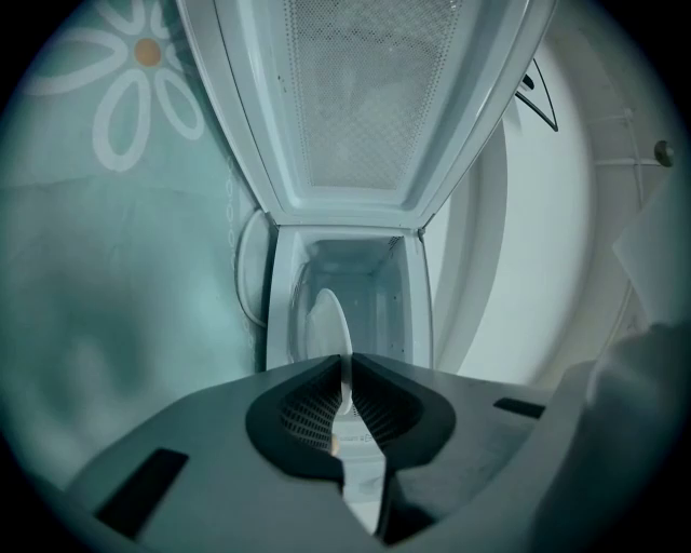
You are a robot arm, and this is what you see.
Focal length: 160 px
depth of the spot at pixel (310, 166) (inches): 6
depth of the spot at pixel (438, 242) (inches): 25
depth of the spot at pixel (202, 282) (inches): 4
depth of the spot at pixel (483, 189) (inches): 21
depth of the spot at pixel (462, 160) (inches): 5
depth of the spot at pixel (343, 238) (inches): 11
